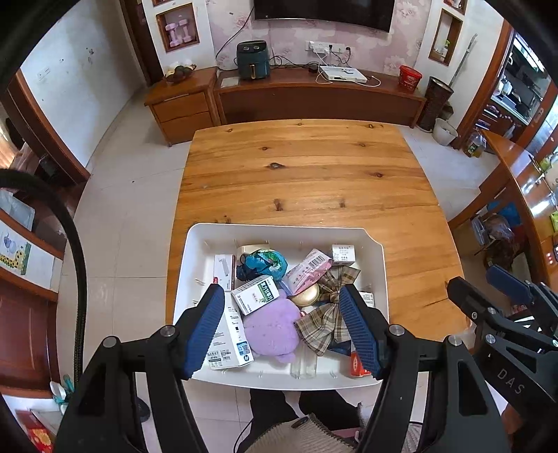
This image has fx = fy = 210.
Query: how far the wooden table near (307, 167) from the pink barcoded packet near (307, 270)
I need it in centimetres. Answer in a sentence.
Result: Measured point to point, the wooden table near (307, 167) and the pink barcoded packet near (307, 270) are 25.1 cm apart.
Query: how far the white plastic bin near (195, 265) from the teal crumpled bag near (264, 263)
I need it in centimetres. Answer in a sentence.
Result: Measured point to point, the white plastic bin near (195, 265) and the teal crumpled bag near (264, 263) are 11.7 cm apart.
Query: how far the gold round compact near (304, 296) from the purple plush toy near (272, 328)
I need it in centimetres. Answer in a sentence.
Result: Measured point to point, the gold round compact near (304, 296) and the purple plush toy near (272, 328) are 8.0 cm apart.
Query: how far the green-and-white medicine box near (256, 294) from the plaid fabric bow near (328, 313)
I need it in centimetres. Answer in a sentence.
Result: Measured point to point, the green-and-white medicine box near (256, 294) and the plaid fabric bow near (328, 313) are 10.9 cm apart.
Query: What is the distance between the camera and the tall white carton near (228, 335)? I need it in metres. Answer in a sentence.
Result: In this image, the depth of the tall white carton near (228, 335) is roughly 0.264 m.
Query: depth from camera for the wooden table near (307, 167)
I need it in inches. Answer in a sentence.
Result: The wooden table near (307, 167) has a depth from the camera of 18.3 in.
